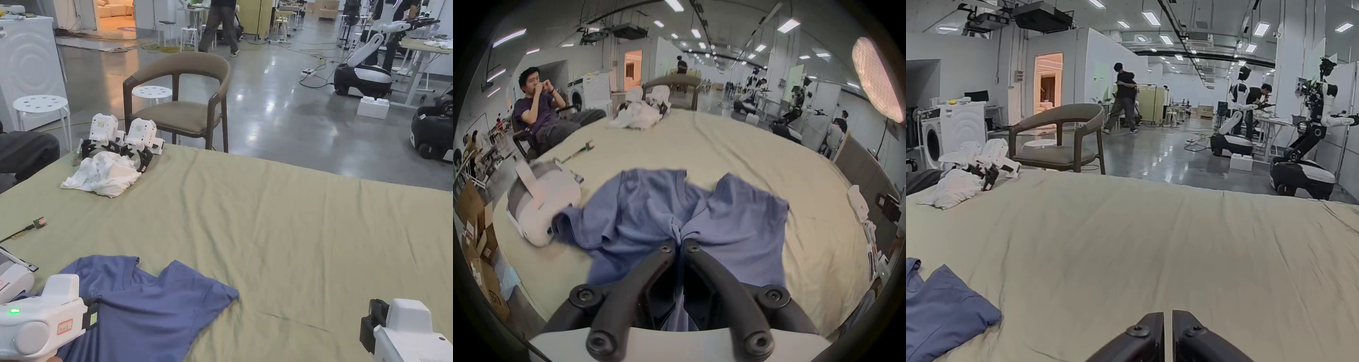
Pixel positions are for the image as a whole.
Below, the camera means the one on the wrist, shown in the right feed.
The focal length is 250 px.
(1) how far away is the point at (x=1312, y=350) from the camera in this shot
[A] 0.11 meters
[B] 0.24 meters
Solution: B
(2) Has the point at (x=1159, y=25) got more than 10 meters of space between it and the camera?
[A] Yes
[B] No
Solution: B
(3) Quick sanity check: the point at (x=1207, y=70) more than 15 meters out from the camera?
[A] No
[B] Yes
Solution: A
